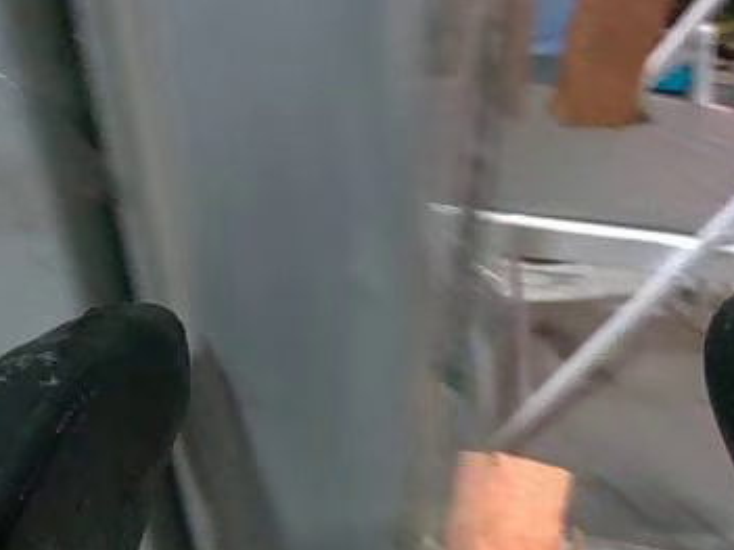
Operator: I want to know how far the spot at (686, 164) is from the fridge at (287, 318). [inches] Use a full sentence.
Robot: As the crow flies, the spot at (686, 164) to the fridge at (287, 318) is 35.7 inches.
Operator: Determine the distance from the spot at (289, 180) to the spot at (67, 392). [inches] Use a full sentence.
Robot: The straight-line distance between the spot at (289, 180) and the spot at (67, 392) is 1.5 inches.
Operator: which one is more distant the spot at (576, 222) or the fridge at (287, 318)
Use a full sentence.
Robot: Of the spot at (576, 222) and the fridge at (287, 318), the one farther from the camera is the spot at (576, 222).
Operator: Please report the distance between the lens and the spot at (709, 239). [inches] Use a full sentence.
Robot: Measured from the camera, the spot at (709, 239) is 32.5 inches away.
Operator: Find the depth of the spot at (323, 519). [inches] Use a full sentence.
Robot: The spot at (323, 519) is at a depth of 4.9 inches.
